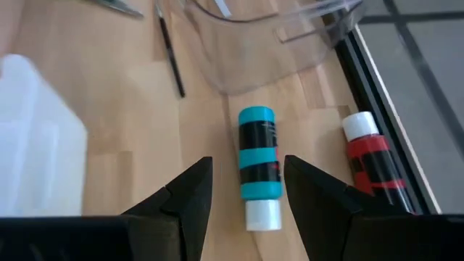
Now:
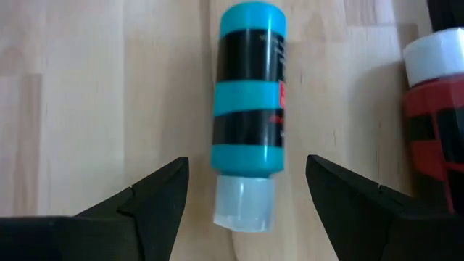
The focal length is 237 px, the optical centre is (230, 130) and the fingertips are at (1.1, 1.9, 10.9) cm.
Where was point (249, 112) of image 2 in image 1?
[260, 164]
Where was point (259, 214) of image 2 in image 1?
[272, 219]
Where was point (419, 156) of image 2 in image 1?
[358, 181]
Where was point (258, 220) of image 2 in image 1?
[272, 223]
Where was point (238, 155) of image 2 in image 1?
[257, 187]
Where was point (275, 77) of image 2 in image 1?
[272, 144]
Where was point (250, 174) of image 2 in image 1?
[264, 198]
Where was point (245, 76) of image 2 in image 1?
[256, 146]
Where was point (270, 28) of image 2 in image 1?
[266, 120]
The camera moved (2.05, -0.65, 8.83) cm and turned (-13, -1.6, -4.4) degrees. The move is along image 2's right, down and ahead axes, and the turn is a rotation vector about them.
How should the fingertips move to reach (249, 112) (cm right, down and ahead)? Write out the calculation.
In image 1: (260, 164)
Lens distortion: small
Corrected for the turn = (260, 164) rotated by (13, 1.6, 4.4) degrees = (266, 112)
Shift in x = 266 − 249 = 17 px
Pixels from centre = 266 − 230 = 36 px
Depth = (focal length × move right − pixels from centre × move ahead) / shift = (237 × 2.05 − 36 × 8.83) / 17 = (485.85 − 317.88) / 17 = 167.97 / 17 = 9.9 cm
Right of the camera = (x − centre x) × depth / focal length = (249 − 230) × 9.9 / 237 = 0.8 cm
Down from the camera = (y − centre y) × depth / focal length = (112 − 130) × 9.9 / 237 = -0.8 cm
From the fingertips = (right, down, depth) − fingertips = (0.8, -0.8, 9.9) − (1.1, 1.9, 10.9) = (-0.3, -2.7, -1.0) cm
Would closing now pinch that exact spot? no
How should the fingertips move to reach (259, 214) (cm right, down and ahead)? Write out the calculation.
In image 1: (272, 219)
Lens distortion: small
Corrected for the turn = (272, 219) rotated by (13, 1.6, 4.4) degrees = (272, 165)
Shift in y = 165 − 214 = -49 px
Pixels from centre = 165 − 130 = 35 px
Depth = (focal length × move down − pixels from centre × move ahead) / shift = (237 × (-0.65) − 35 × 8.83) / (-49) = (-154.05 − 309.05) / (-49) = -463.1 / (-49) = 9.5 cm
Right of the camera = (x − centre x) × depth / focal length = (259 − 230) × 9.5 / 237 = 1.2 cm
Down from the camera = (y − centre y) × depth / focal length = (214 − 130) × 9.5 / 237 = 3.4 cm
From the fingertips = (right, down, depth) − fingertips = (1.2, 3.4, 9.5) − (1.1, 1.9, 10.9) = (0.1, 1.5, -1.4) cm
Would closing now pinch that exact spot? yes
